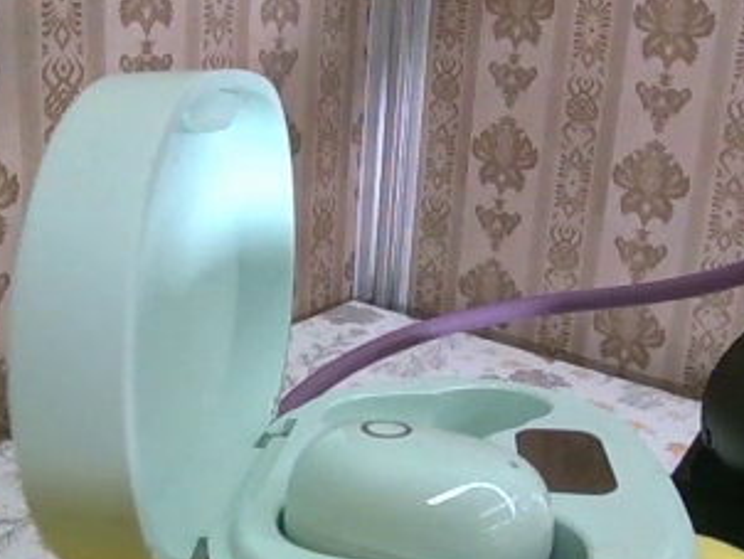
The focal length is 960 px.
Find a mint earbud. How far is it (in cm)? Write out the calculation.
Location: (412, 508)
Edge pixels: (292, 470), (554, 531)
Size in the image = √((554 − 292)² + (531 − 470)²) = 269 px
Real size ≈ 2.1 cm
Distance = focal length × real size / size in the image = 960 × 2.1 / 269 = 7.5 cm
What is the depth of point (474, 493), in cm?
7.1
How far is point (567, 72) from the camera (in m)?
0.84
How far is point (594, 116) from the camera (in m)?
0.84
